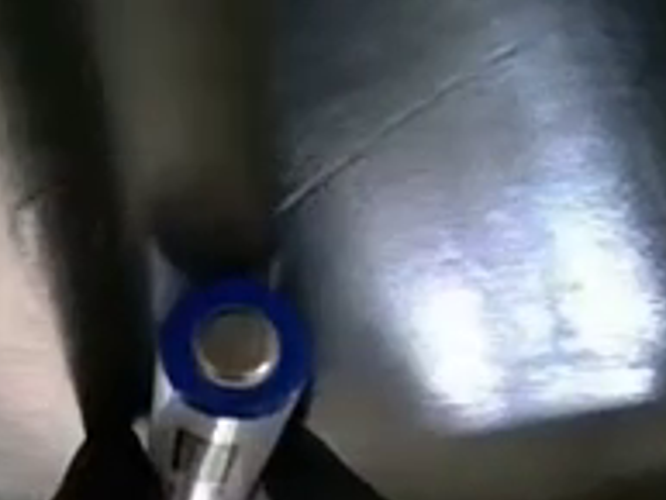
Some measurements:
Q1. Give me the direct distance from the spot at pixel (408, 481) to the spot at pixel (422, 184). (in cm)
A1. The actual distance between the spot at pixel (408, 481) and the spot at pixel (422, 184) is close to 6 centimeters.

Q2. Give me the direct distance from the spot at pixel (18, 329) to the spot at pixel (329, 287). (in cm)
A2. The actual distance between the spot at pixel (18, 329) and the spot at pixel (329, 287) is close to 3 centimeters.

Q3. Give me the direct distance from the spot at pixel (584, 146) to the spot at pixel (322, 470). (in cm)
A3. The actual distance between the spot at pixel (584, 146) and the spot at pixel (322, 470) is close to 3 centimeters.

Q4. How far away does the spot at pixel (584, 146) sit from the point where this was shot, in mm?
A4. Seen from the camera, the spot at pixel (584, 146) lies at a depth of 81 millimeters.

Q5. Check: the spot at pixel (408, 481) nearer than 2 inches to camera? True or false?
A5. false

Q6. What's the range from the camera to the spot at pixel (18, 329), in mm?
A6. The spot at pixel (18, 329) is at a depth of 93 millimeters.

